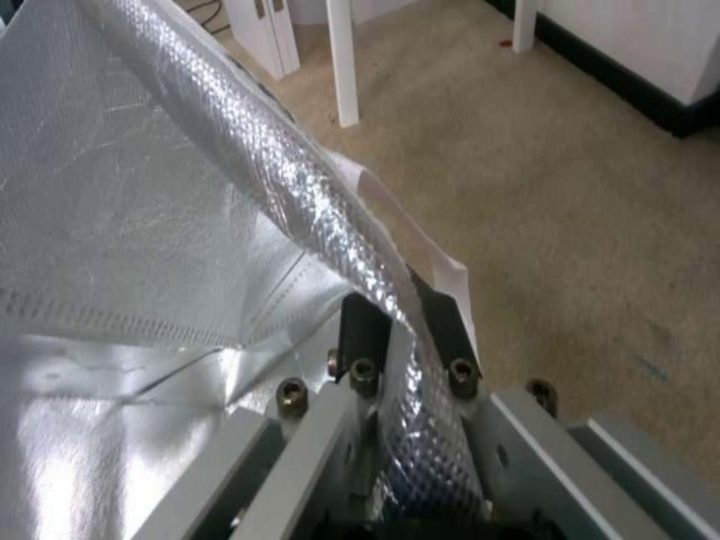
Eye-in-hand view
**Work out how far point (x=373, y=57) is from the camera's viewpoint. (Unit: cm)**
114.3 cm

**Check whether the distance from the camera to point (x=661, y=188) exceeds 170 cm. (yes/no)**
No

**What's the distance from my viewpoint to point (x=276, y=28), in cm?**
109.7 cm

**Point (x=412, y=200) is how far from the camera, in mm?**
779 mm

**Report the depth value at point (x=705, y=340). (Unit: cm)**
53.1 cm

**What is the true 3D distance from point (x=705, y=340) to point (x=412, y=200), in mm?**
508 mm

